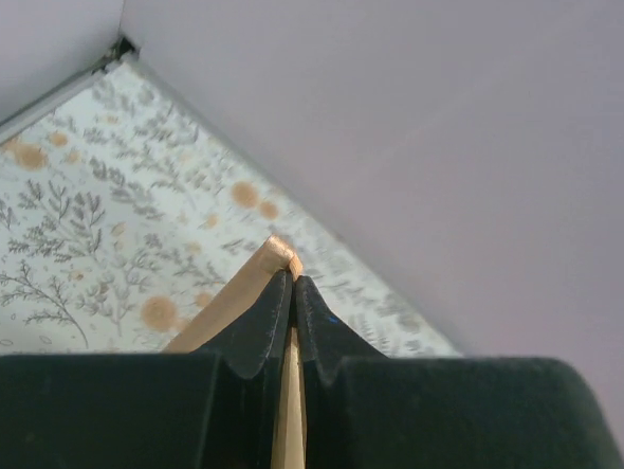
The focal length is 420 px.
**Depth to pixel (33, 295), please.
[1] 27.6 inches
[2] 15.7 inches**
[2]

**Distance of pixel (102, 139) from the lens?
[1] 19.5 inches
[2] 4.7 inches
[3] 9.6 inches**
[1]

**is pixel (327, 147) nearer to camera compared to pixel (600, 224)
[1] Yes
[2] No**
[2]

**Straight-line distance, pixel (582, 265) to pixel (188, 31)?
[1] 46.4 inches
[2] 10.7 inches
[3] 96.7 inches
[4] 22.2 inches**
[4]

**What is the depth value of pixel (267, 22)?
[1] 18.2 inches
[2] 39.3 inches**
[1]

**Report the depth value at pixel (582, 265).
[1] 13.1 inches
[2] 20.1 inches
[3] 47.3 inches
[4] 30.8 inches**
[2]

